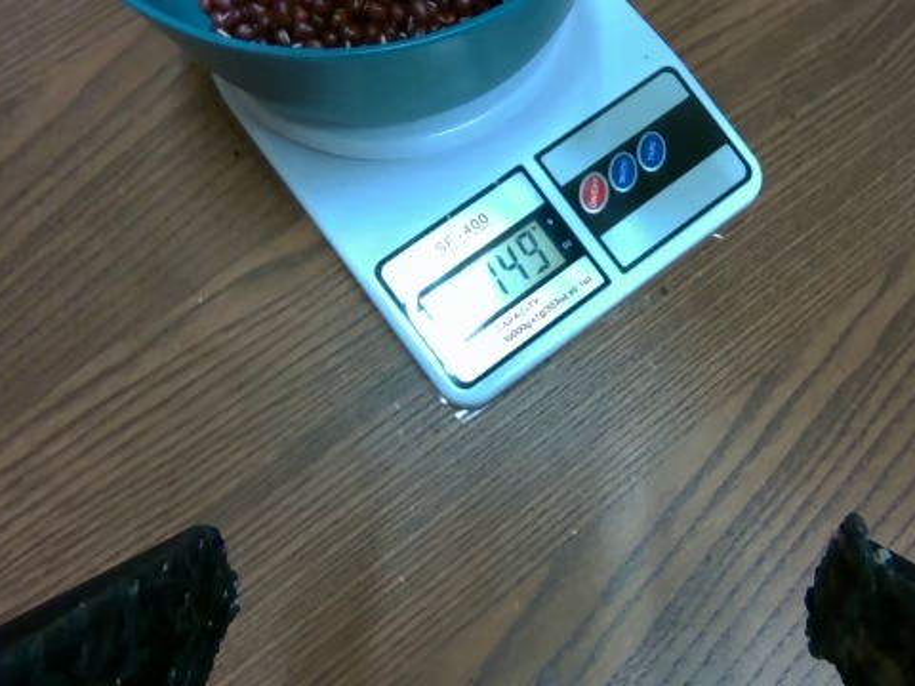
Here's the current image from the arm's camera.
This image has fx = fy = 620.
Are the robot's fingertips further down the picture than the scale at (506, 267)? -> yes
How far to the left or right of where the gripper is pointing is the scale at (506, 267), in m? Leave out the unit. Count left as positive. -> 0.010
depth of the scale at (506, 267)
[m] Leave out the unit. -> 0.226
